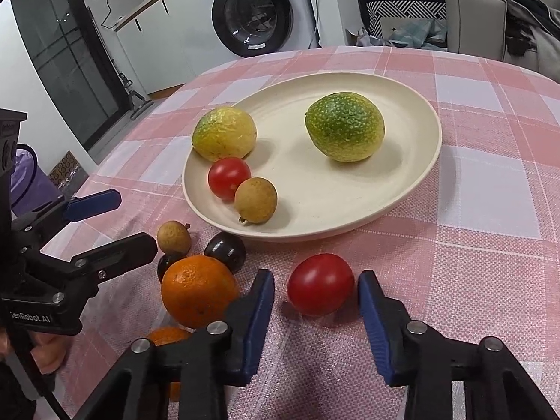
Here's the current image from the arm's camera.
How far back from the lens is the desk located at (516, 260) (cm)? About 11.5 cm.
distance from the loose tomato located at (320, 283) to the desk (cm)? Straight line: 11.2 cm.
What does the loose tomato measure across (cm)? Close to 3.1 cm.
